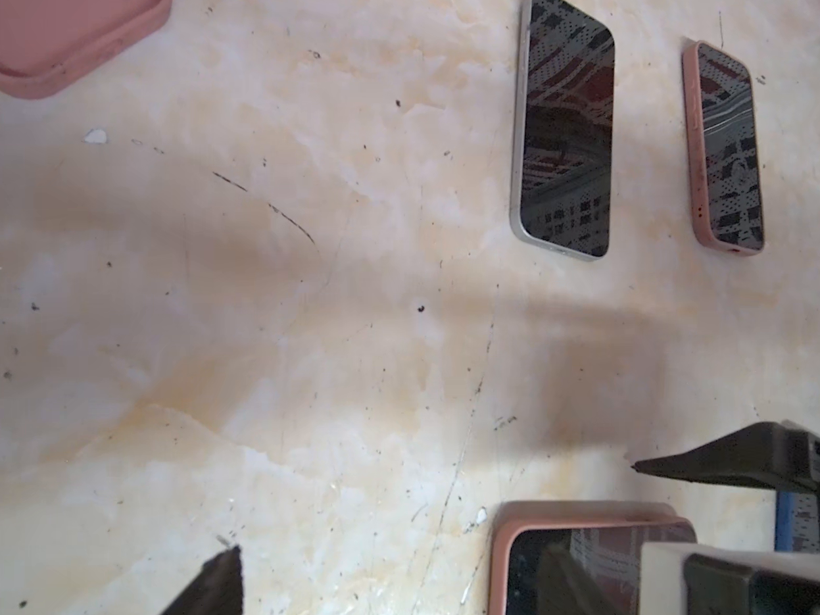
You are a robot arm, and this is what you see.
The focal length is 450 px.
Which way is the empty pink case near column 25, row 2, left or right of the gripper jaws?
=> Left
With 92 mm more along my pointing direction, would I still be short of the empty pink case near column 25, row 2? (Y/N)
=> Y
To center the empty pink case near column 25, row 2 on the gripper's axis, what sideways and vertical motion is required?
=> Left by 126 mm, then up by 112 mm
